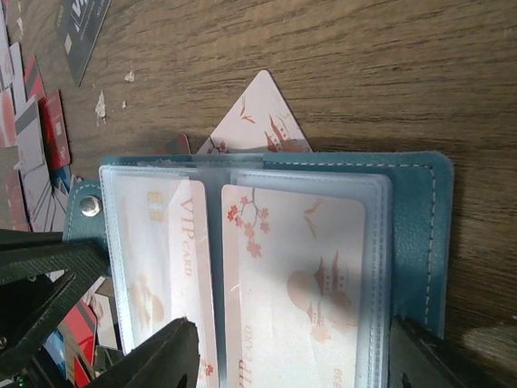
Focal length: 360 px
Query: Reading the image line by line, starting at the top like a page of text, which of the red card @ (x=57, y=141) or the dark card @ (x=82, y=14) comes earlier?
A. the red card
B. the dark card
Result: B
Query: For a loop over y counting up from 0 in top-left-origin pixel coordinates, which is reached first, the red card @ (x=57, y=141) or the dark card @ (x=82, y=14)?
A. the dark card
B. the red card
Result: A
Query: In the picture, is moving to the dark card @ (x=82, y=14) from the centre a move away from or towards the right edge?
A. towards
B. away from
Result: B
